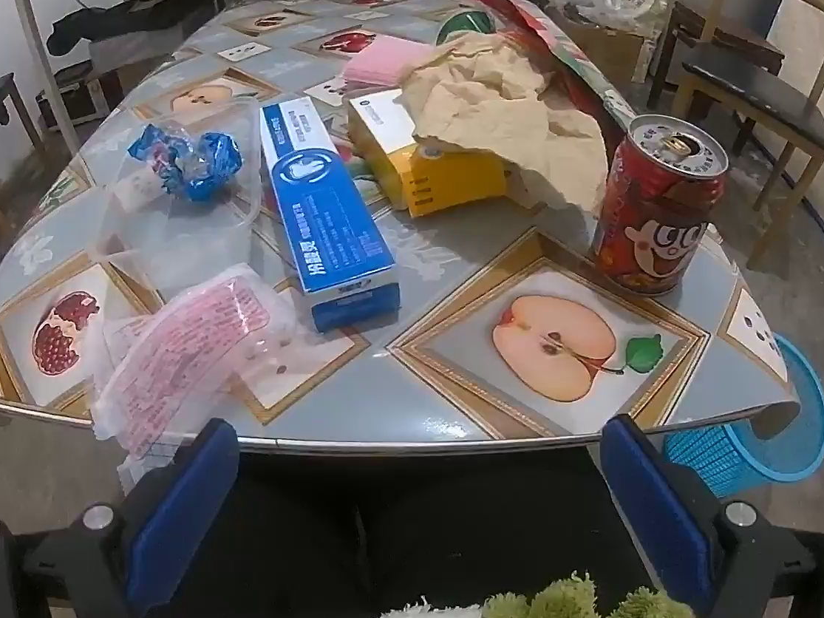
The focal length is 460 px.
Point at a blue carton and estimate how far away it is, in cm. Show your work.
Location: (326, 216)
Opposite edges: (283, 226), (362, 198)
Size in the image = √((362 − 283)² + (226 − 198)²) = 84 px
Actual size ≈ 4.6 cm
Distance from the camera = focal length × actual size ÷ size in the image = 460 × 4.6 ÷ 84 = 25.2 cm
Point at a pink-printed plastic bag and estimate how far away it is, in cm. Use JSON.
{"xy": [182, 352], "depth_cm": 18.6}
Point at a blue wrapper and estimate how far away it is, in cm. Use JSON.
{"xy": [190, 160], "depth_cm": 27.2}
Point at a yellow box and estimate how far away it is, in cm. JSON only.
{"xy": [418, 160], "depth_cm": 27.8}
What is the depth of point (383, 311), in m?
0.24
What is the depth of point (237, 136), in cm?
35.6
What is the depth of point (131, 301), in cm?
23.9
